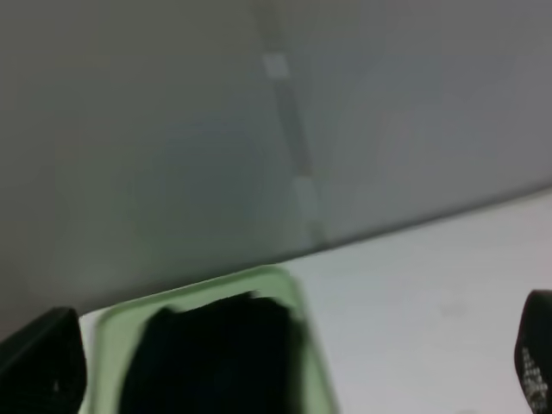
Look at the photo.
Prompt: Who's farther from the camera here, the surface at (474, 166) or the shirt @ (216, 354)?
Response: surface at (474, 166)

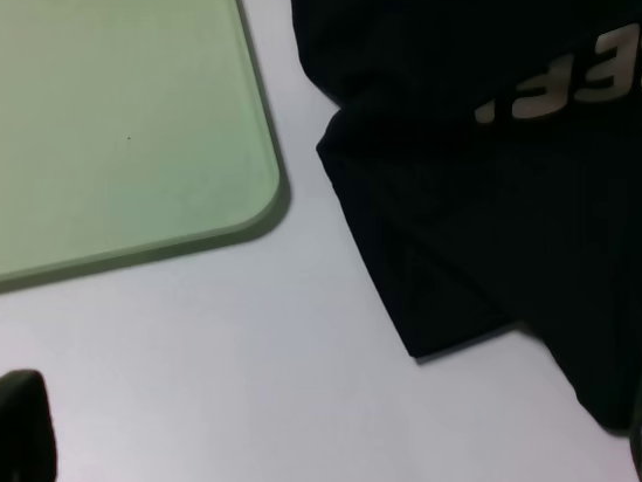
Prompt: Who's farther from the camera here, the shirt @ (496, 213) or the tray @ (88, 108)?
Response: tray

